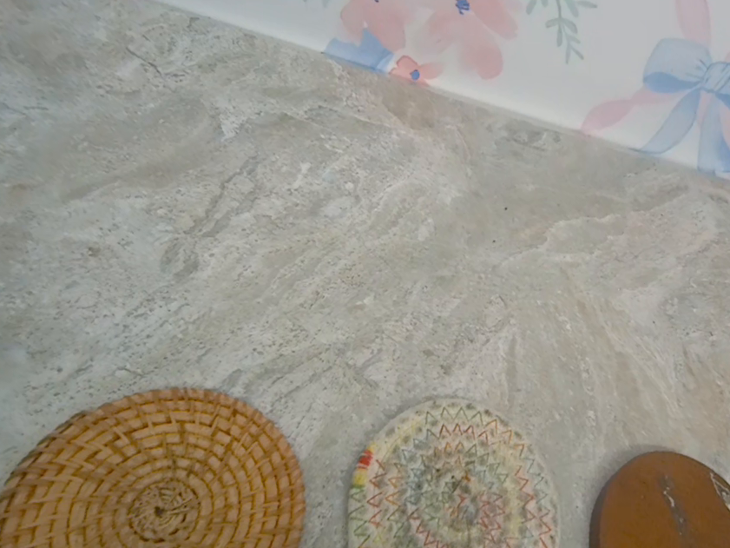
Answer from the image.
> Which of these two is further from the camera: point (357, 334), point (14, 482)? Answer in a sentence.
Looking at point (357, 334) and point (14, 482), the one further back is point (357, 334).
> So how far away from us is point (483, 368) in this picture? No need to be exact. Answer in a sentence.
The camera's distance to point (483, 368) comes out to 333 millimeters.
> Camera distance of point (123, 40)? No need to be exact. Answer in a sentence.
The depth of point (123, 40) is 445 millimeters.
